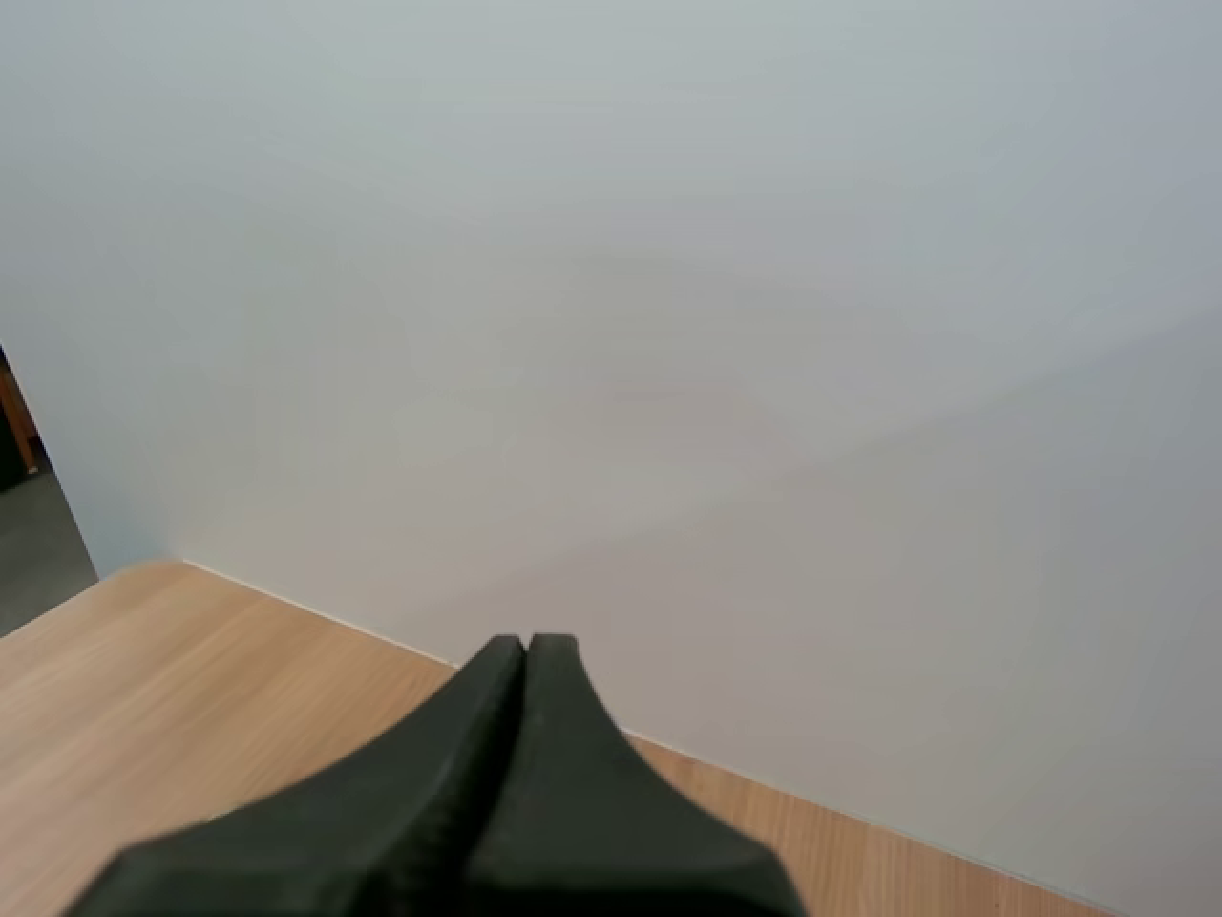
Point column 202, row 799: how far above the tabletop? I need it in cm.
0.0
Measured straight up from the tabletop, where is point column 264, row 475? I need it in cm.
12.9
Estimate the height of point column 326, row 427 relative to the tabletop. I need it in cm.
19.1
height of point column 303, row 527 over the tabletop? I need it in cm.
8.6
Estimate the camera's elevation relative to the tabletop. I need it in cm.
44.8
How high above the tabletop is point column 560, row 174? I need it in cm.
38.8
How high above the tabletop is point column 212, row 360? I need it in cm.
22.3
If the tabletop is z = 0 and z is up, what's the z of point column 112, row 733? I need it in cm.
0.0
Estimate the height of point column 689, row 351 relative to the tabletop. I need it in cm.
30.4
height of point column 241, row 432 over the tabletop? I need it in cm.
16.5
